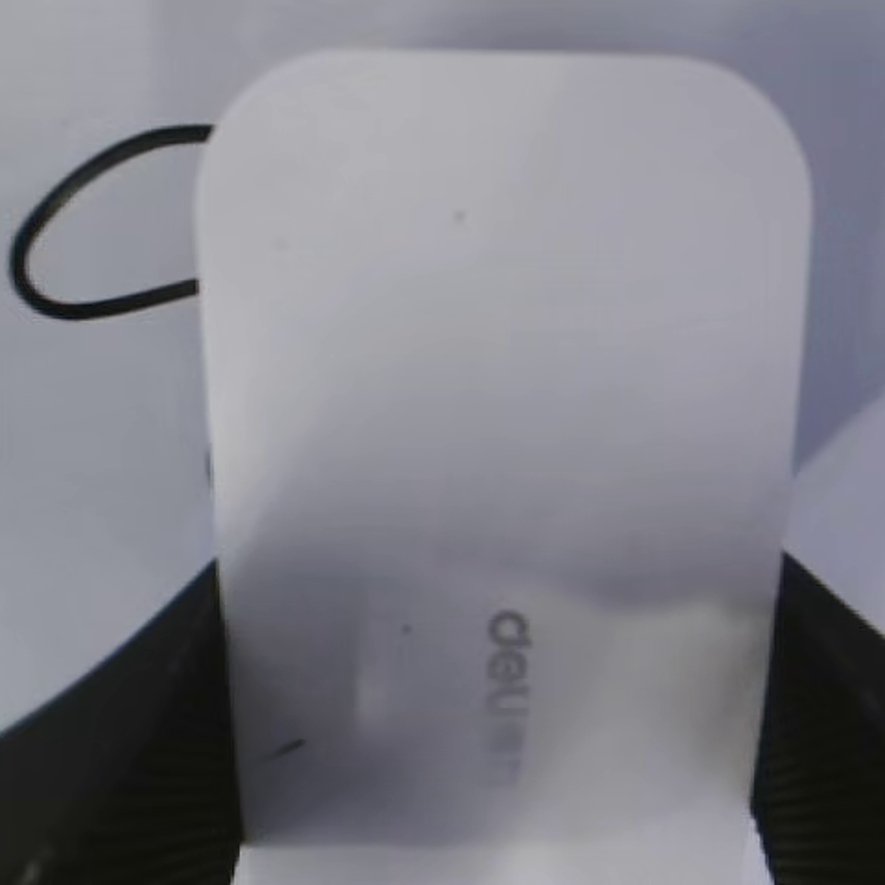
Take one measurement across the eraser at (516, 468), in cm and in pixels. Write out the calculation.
Physical span ≈ 6.0 cm
Edge pixels: (212, 468), (790, 468)
Span in the image = 790 - 212 = 578 px
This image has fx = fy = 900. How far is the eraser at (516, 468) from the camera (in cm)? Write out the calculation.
Distance from the camera = focal length × physical span / span in the image = 900 × 6.0 / 578 = 9.3 cm
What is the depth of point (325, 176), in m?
0.09
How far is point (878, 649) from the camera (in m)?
0.09
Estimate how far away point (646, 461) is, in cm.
9.4
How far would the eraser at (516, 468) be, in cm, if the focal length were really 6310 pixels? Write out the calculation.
Distance from the camera = focal length × physical span / span in the image = 6310 × 6.0 / 578 = 65.5 cm
